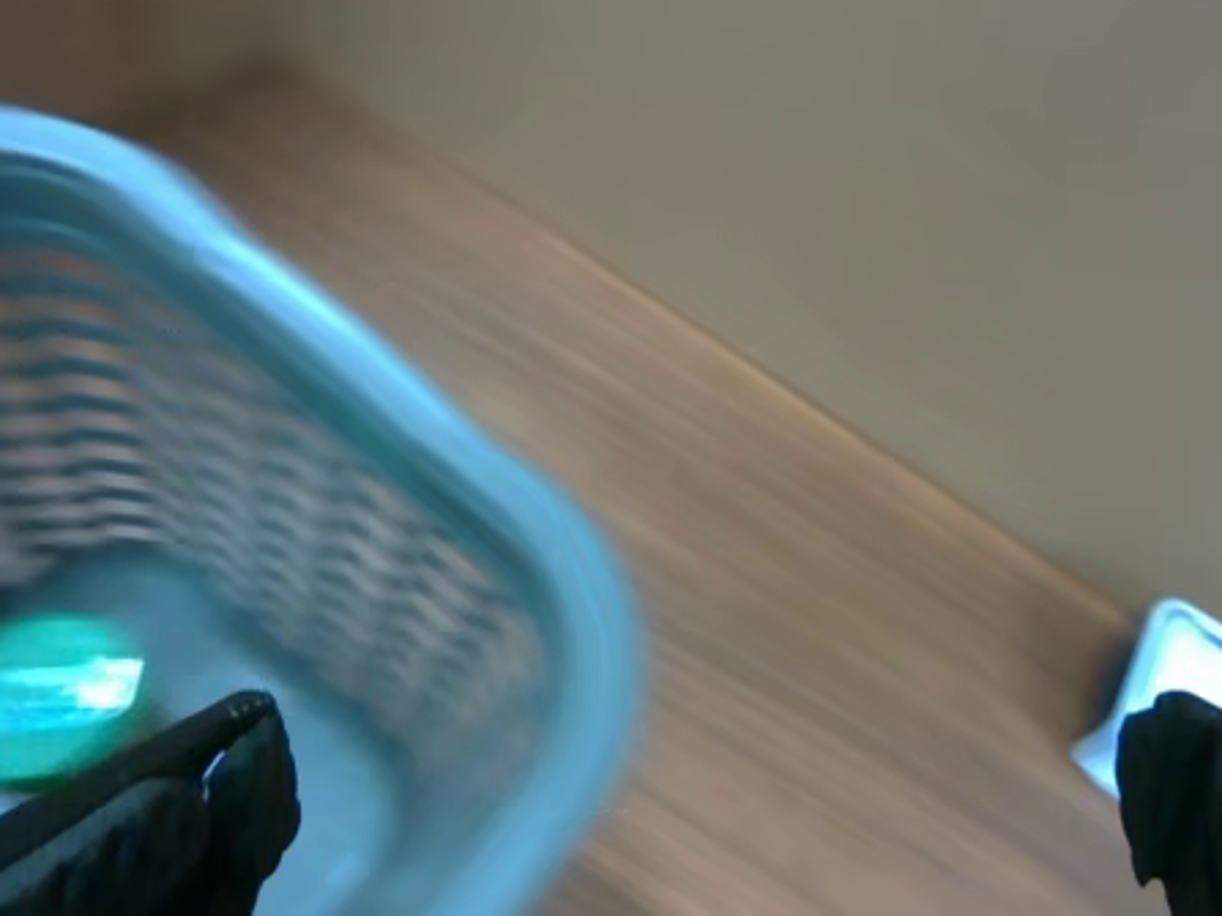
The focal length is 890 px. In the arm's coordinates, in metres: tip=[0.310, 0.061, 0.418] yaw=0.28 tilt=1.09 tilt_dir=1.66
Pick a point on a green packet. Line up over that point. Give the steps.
Green packet: pixel (31, 690)
Where the gripper would land: below the image
Gap right in the image ≈ -0.171 m
Gap up in the image ≈ 0.085 m
Image right, in the arm's axes = (cos(yaw), sin(yaw)) = (cos(0.28), sin(0.28)) = (0.961, 0.276)
Image up, in the arm's axes = (-sin(yaw), cos(yaw)) = (-0.276, 0.961)
Move = gap right * image right + gap up * image up = -0.171 * (0.961, 0.276) + 0.085 * (-0.276, 0.961) = (-0.188, 0.034) m
Goal = tip + move = (0.310, 0.061) + (-0.188, 0.034) = (0.122, 0.095) m
Length of the move = sqrt((-0.188)^2 + 0.034^2) = 0.191 m
Lined up already (within 0.02 m)? 0.191 >= 0.02, so no
